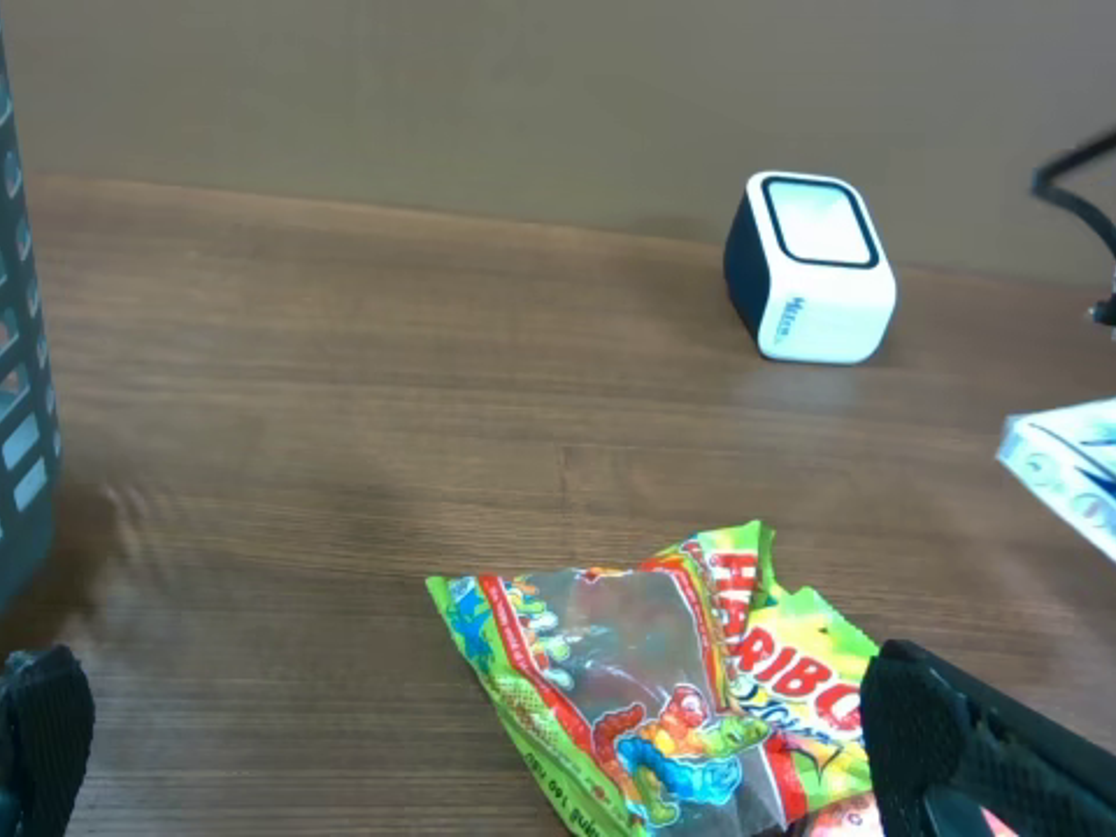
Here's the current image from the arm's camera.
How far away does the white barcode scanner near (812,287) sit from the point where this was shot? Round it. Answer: 48 cm
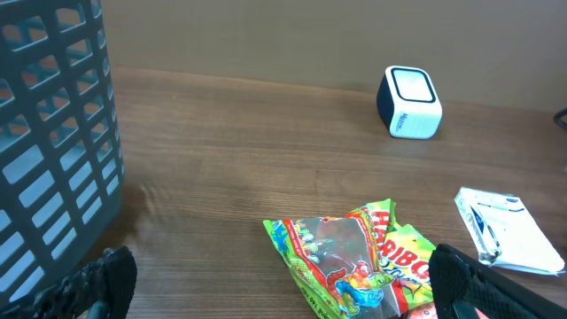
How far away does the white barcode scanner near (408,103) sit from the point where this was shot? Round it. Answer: 48 cm
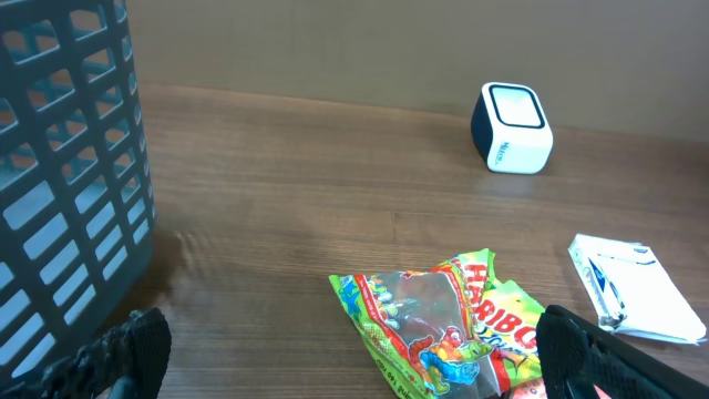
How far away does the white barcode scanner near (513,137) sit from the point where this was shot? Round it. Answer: 48 cm
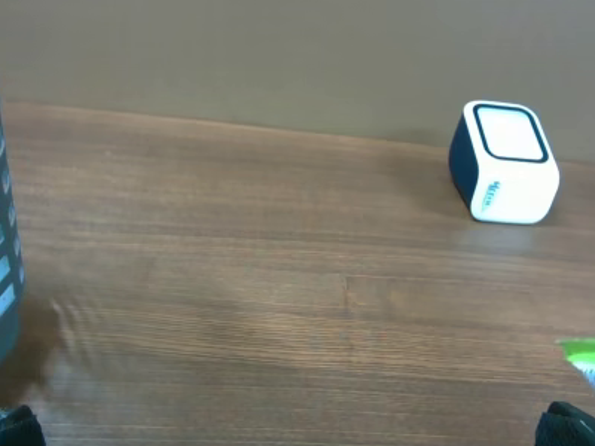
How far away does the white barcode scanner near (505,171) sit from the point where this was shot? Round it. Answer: 48 cm
